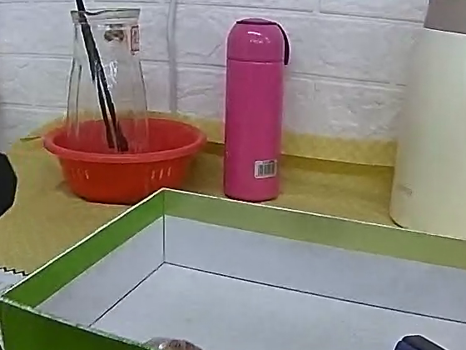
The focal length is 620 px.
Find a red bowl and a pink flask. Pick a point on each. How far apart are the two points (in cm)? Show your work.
Red bowl: pixel (98, 175), depth ≈ 64.2 cm
Pink flask: pixel (255, 43), depth ≈ 64.1 cm
Difference across the image ≈ 21.4 cm
Depth difference = 64.2 - 64.1 = 0.1 cm
Distance = sqrt(difference across the image^2 + depth difference^2) = sqrt(21.4^2 + 0.1^2) = 21.4 cm
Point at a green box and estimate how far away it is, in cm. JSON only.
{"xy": [302, 299], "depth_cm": 47.1}
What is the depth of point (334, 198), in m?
0.689
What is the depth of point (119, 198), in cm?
66.0
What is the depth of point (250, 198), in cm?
68.7
